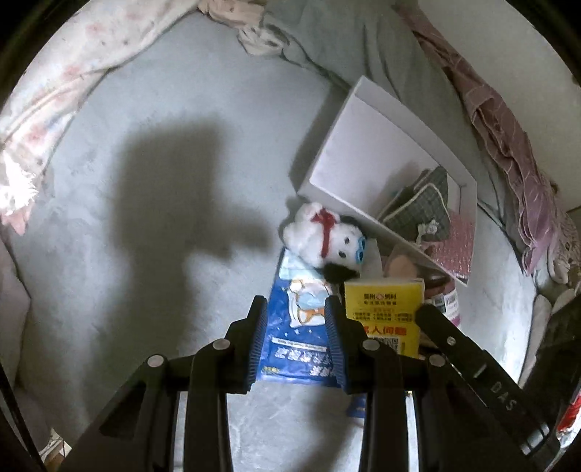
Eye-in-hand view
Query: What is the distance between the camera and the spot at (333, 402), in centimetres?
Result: ~18.2 cm.
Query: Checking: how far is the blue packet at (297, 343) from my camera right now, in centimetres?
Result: ~18.7 cm.
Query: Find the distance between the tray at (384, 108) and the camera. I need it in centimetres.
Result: ~26.2 cm.
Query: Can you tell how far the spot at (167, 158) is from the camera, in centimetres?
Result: ~19.3 cm.
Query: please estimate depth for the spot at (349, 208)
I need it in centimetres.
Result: ~20.0 cm.
